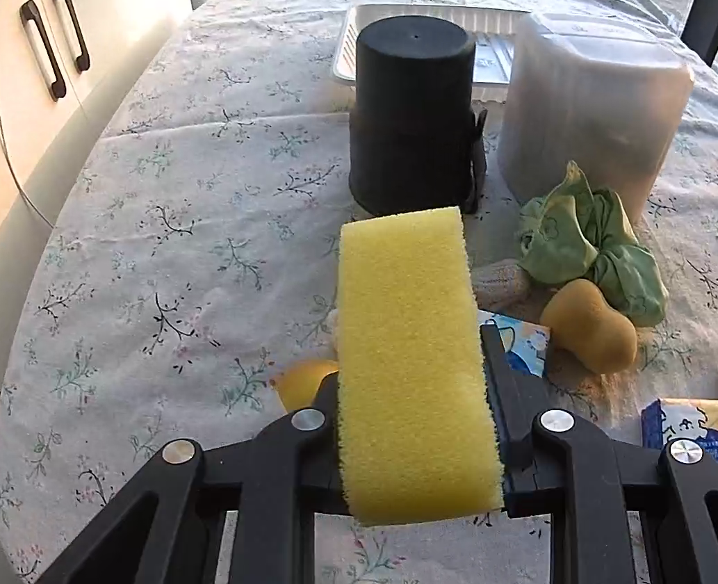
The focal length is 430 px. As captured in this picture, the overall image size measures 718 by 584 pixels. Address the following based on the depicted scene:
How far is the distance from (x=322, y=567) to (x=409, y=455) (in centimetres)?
14.9

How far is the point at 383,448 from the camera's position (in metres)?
0.072

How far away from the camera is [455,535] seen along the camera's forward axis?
0.176 m

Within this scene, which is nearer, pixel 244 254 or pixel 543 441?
pixel 543 441

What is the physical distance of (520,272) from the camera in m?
0.226

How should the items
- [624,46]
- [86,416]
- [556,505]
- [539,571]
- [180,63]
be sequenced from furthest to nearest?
[180,63] > [86,416] > [624,46] > [539,571] > [556,505]

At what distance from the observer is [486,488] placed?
6.5 centimetres

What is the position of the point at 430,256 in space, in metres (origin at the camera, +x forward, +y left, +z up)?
(0.088, -0.015, 0.007)

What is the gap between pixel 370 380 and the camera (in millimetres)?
78

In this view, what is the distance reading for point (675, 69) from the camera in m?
0.170

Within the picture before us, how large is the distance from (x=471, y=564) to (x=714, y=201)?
0.337 meters

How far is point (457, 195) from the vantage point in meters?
0.268

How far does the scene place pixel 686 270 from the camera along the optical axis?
238 millimetres

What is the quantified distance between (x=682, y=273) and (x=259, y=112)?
37.1cm

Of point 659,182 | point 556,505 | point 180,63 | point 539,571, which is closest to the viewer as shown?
point 556,505

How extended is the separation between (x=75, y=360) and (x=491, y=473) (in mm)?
272

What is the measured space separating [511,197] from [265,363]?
0.645ft

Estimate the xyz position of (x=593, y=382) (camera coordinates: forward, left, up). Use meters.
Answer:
(0.209, -0.126, -0.054)

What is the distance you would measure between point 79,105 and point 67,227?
0.254m

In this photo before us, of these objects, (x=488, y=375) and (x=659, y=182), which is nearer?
(x=488, y=375)

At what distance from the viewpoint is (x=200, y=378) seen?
230 mm

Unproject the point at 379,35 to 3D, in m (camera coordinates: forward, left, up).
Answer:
(0.207, -0.007, 0.141)

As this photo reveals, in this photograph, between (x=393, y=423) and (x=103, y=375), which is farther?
(x=103, y=375)
